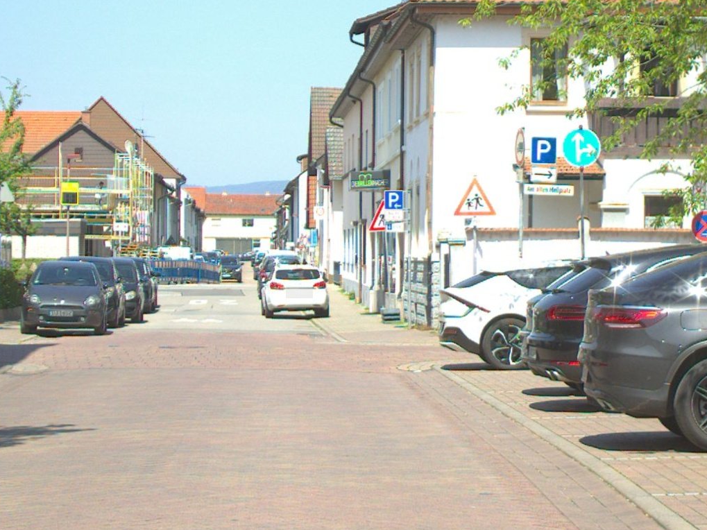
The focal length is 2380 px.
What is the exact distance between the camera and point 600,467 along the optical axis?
17.3 meters

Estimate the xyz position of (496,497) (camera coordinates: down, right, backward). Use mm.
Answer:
(1456, 903, -15021)

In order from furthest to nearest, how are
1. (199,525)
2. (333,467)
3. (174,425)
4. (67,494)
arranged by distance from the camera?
(174,425) > (333,467) > (67,494) > (199,525)

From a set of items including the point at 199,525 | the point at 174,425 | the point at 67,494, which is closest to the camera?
the point at 199,525

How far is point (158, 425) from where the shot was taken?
21048 millimetres

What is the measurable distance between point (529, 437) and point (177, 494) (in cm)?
631

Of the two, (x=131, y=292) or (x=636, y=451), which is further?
(x=131, y=292)

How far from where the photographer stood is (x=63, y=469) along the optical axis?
54.5 feet

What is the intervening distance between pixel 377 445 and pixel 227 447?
1.27 metres

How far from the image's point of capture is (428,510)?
1420 centimetres

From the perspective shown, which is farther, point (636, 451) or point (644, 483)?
point (636, 451)

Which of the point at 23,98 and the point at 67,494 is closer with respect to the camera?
the point at 67,494

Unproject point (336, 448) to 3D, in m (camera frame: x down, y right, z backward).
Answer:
(1.42, -0.13, -18.49)

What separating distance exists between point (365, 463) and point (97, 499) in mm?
3042

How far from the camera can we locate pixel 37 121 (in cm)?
5607

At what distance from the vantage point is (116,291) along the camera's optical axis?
157 ft

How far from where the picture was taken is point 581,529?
13540 millimetres

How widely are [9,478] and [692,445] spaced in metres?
5.69

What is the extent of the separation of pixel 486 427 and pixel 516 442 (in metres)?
1.52

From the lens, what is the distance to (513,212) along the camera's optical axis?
1760 inches

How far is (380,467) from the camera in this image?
1687cm

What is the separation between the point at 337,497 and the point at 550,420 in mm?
7734

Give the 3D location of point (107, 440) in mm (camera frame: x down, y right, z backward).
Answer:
(1411, -1998, -19278)
